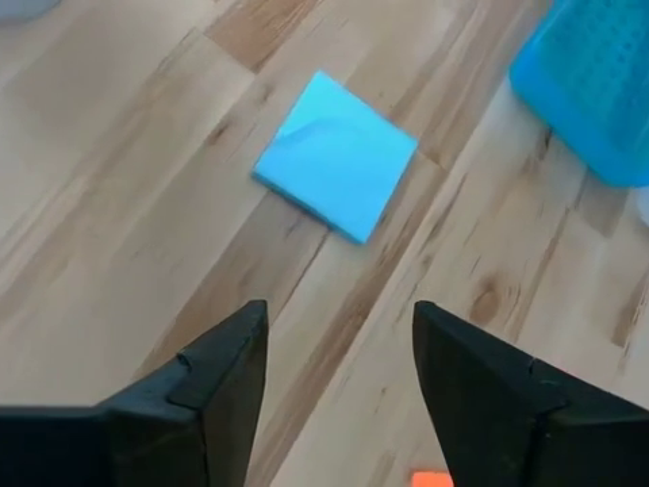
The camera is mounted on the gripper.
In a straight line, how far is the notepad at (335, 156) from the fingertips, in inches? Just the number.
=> 6.5
